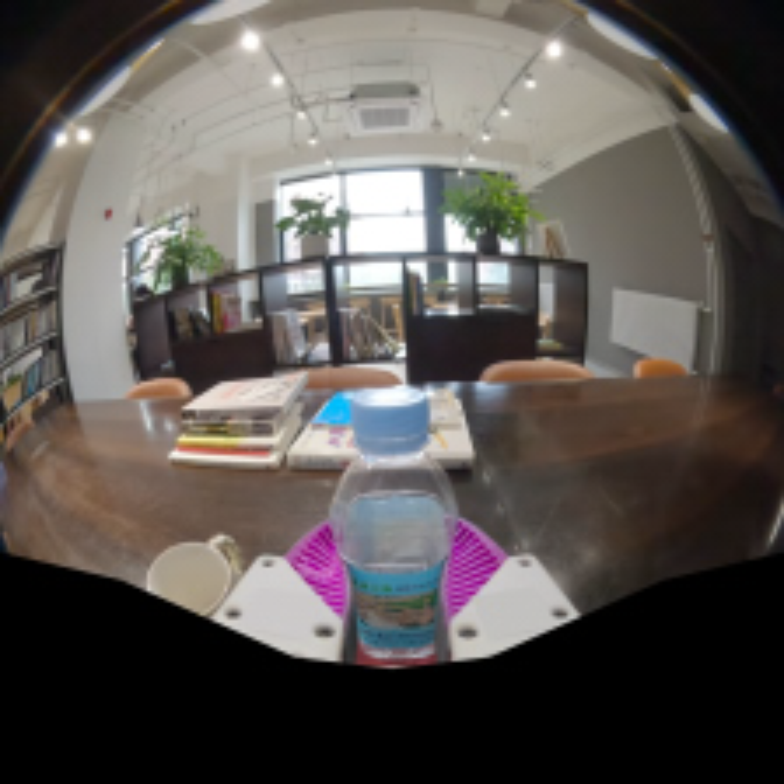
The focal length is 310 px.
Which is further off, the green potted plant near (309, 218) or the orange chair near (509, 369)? The green potted plant is deeper.
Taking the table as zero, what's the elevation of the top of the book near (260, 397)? Its top is 8.2 centimetres up.
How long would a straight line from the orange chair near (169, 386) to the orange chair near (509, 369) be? The distance is about 113.4 centimetres.
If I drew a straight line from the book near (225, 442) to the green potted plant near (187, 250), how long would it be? Close to 172.5 centimetres.
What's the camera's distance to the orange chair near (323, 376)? The orange chair near (323, 376) sits about 86.1 centimetres away.
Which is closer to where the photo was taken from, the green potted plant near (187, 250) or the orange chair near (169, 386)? The orange chair is nearer.
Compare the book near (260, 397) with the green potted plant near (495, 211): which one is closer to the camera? Looks like the book.
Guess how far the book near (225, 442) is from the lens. That's 47.5 centimetres.
